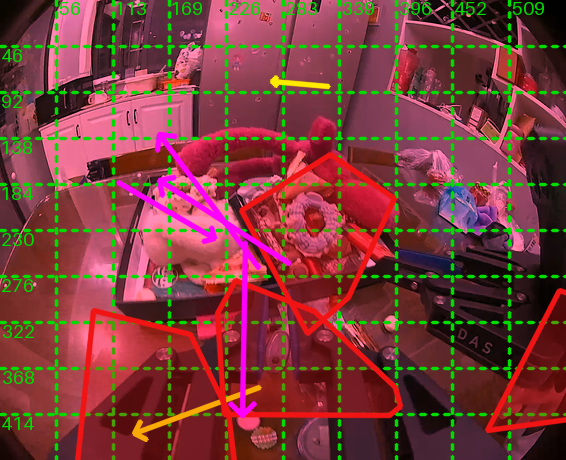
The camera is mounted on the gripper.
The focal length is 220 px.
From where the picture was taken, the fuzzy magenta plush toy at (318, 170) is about 23.5 cm away.
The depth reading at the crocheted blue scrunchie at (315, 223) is 22.8 cm.
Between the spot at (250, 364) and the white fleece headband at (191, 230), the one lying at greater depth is the white fleece headband at (191, 230).
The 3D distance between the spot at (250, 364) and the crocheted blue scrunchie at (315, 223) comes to 17.8 cm.
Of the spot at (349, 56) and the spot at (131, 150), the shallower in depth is the spot at (349, 56).
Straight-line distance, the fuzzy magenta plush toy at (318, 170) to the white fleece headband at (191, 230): 15.2 cm.
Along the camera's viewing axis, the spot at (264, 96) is 99.6 cm out.
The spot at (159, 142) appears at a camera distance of 130.8 cm.
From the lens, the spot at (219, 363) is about 6.2 cm away.
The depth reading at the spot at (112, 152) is 118.0 cm.
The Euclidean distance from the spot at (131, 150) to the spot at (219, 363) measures 172.8 cm.
